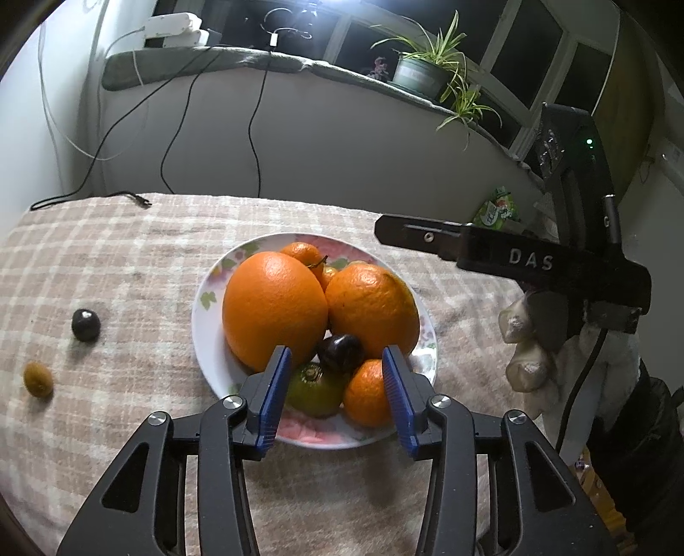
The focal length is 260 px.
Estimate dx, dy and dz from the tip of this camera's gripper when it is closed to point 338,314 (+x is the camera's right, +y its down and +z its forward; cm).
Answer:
(0.1, -1.8, 2.2)

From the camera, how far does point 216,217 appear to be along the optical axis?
0.868 feet

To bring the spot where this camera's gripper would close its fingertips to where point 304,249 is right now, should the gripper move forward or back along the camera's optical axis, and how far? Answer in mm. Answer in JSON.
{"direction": "forward", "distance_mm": 67}

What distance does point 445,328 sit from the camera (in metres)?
0.254

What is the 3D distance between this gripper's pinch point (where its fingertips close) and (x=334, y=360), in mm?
6

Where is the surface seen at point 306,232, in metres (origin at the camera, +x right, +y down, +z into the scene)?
(-0.035, -0.060, 0.294)

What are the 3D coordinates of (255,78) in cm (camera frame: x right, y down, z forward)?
(-15.5, -38.9, 36.6)

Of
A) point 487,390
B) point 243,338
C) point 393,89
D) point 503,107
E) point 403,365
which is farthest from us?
point 503,107

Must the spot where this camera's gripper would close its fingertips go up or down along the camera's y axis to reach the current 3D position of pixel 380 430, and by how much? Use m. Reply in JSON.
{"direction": "down", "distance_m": 0.048}

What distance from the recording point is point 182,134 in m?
0.395

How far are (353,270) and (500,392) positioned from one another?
20.1 cm

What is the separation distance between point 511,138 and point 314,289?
2.150m

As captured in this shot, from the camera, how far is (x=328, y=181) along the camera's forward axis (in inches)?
23.75

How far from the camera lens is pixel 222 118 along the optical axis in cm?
40.6

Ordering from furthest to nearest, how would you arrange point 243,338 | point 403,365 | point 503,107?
1. point 503,107
2. point 243,338
3. point 403,365

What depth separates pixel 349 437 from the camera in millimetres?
126

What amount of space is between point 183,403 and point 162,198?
248mm

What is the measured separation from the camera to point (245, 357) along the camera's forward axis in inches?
5.31

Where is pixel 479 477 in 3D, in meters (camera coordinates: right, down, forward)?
(0.114, 0.155, 0.146)

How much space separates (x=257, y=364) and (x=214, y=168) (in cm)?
50.3

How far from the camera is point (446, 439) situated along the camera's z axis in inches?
2.31

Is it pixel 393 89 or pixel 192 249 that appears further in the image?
pixel 393 89

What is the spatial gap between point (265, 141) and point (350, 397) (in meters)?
0.526

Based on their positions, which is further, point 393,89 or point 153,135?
point 393,89

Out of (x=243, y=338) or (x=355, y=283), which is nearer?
(x=243, y=338)

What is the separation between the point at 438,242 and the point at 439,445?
0.094m

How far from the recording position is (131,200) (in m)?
0.235
